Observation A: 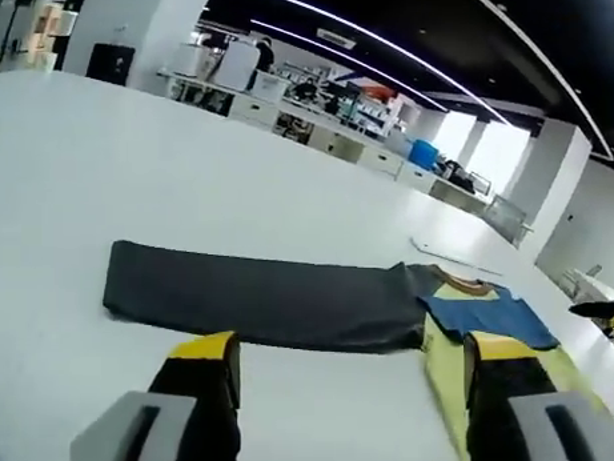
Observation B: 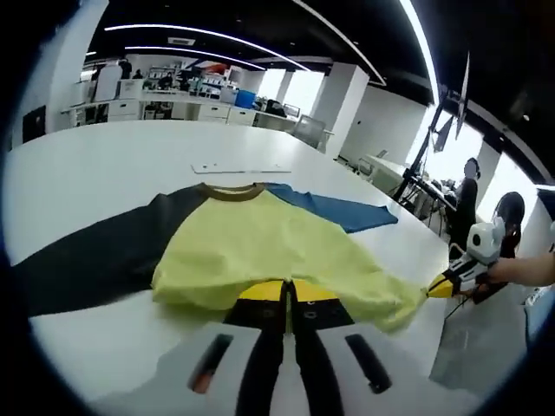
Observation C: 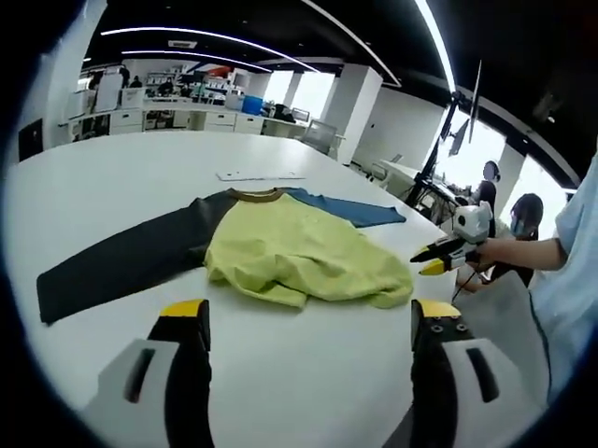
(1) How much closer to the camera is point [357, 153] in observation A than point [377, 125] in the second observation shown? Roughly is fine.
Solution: 1.7 m.
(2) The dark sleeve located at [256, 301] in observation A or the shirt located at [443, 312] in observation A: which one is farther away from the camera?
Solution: The shirt.
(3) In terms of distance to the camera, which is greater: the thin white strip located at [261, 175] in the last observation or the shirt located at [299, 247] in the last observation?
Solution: The thin white strip.
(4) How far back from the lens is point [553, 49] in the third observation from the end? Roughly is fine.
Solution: 1.7 m.
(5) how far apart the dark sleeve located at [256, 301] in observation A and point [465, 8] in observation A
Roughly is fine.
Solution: 3.7 m.
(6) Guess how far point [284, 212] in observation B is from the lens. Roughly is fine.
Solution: 0.3 m.
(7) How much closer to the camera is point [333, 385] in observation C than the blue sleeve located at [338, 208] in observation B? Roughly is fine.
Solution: 0.3 m.
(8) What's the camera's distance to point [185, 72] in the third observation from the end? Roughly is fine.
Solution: 1.9 m.
